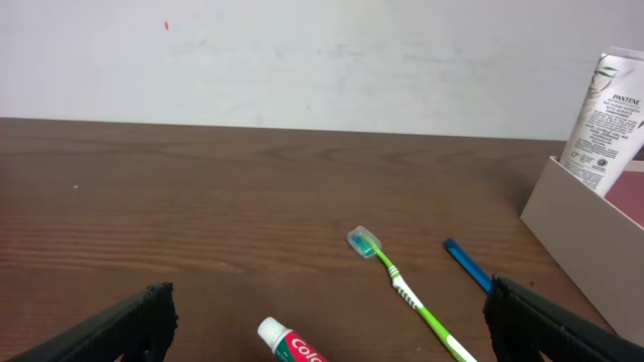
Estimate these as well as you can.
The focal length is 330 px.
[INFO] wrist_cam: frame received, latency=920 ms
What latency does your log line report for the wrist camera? 920 ms
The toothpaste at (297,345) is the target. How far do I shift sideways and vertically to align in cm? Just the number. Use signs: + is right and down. -1.9, +13.4
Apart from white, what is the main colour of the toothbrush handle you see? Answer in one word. Green
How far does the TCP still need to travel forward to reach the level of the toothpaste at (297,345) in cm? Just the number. 8.6
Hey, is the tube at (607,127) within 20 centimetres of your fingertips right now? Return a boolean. False
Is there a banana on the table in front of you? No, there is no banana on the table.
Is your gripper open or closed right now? It is open.
